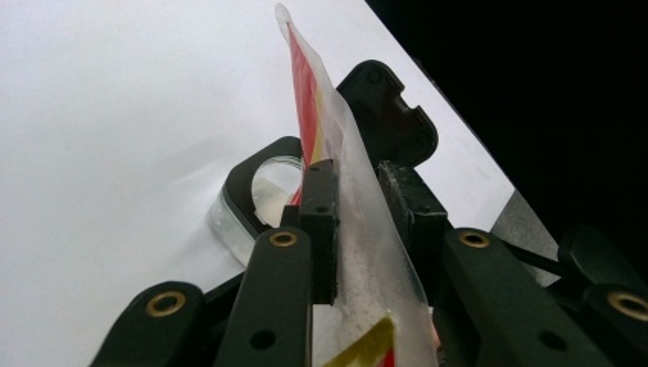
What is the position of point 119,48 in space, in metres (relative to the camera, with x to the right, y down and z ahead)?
(-0.181, -0.121, 0.292)

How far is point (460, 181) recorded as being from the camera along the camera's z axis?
1.422 feet

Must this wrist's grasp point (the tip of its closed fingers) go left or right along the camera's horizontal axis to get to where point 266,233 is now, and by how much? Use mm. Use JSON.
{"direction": "left", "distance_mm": 23}

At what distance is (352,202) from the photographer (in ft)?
0.309

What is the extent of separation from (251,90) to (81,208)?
0.598ft

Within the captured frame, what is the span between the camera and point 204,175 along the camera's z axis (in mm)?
288

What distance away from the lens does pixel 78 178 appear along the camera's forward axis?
244mm

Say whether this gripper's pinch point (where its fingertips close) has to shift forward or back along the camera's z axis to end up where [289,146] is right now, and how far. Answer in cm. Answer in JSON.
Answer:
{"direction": "forward", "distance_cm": 12.8}

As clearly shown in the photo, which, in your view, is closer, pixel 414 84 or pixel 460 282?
pixel 460 282

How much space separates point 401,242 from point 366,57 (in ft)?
1.311

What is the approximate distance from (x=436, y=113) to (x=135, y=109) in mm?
365

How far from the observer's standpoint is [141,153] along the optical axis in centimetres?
27.1

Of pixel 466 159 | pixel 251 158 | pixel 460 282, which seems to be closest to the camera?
pixel 460 282

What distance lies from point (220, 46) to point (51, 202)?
0.208 metres

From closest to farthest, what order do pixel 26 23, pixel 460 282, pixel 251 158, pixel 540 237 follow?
pixel 460 282 → pixel 251 158 → pixel 26 23 → pixel 540 237

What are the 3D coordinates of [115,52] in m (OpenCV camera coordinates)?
(-0.183, -0.115, 0.289)

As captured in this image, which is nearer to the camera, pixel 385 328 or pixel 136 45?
pixel 385 328

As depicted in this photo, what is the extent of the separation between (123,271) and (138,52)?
193 millimetres

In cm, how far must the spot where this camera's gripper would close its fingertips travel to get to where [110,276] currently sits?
21.1

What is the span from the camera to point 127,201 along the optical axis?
0.254 m

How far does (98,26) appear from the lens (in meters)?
0.291

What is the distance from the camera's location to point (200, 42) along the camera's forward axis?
0.332m

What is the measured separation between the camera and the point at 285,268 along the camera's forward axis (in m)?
0.066

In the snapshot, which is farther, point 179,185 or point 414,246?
point 179,185

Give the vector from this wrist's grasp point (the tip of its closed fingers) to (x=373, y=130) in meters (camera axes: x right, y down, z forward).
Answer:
(0.022, -0.036, 0.102)

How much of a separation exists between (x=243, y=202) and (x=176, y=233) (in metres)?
0.089

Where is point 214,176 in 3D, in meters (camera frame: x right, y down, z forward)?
(-0.096, -0.006, 0.292)
